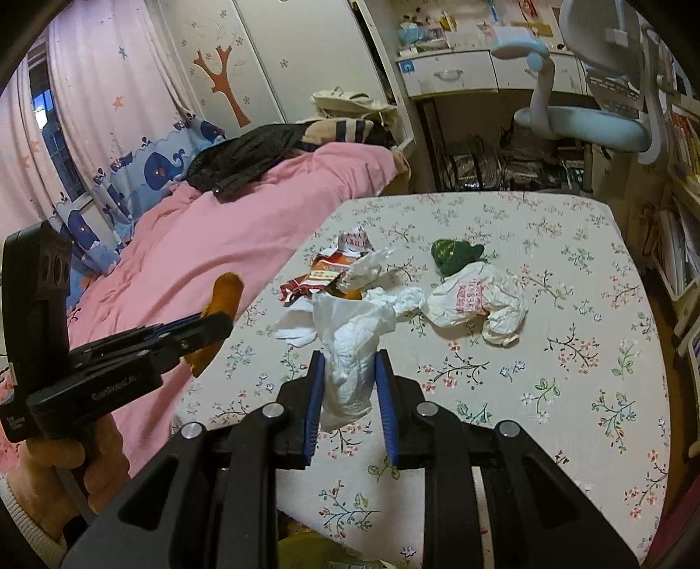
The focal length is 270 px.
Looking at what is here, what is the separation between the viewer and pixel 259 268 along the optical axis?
418 mm

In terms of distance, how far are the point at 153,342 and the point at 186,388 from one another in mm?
219

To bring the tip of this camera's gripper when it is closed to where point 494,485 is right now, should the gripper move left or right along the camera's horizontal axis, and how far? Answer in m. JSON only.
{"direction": "right", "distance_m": 0.038}

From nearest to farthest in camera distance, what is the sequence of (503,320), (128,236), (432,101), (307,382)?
(307,382) < (503,320) < (128,236) < (432,101)

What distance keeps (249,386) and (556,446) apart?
28.3 centimetres

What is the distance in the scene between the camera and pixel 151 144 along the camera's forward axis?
39.90 inches

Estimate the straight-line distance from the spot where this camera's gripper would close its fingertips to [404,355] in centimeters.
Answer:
11.7

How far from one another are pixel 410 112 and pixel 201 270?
109.7 centimetres

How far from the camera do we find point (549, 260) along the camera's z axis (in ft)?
0.823

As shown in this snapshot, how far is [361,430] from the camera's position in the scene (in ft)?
0.629

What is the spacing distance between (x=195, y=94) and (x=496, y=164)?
1.931 meters

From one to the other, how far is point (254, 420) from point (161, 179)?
5.362 ft

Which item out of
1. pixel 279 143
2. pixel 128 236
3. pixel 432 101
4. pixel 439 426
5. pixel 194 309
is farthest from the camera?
pixel 432 101

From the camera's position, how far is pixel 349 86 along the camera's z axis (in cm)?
96.6

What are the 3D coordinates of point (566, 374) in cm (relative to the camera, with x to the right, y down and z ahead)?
(17.4, 6.4, 15.8)

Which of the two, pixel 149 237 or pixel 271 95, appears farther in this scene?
pixel 271 95

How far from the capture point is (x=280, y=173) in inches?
27.14

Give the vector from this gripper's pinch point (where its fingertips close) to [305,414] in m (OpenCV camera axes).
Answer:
(-0.015, 0.001, -0.052)

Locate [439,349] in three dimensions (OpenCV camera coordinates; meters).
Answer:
(0.080, 0.048, 0.227)

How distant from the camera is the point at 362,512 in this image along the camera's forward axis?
140 millimetres

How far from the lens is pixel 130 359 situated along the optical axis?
0.093 meters

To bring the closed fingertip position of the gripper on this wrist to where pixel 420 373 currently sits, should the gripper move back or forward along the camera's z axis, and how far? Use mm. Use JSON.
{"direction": "forward", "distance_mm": 85}

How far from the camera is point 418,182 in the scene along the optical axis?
45.98 inches

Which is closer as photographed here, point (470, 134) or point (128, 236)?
point (128, 236)

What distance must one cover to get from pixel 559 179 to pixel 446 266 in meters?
1.395

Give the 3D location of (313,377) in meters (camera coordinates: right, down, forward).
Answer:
(-0.014, 0.031, 0.097)

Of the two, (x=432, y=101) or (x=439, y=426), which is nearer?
(x=439, y=426)
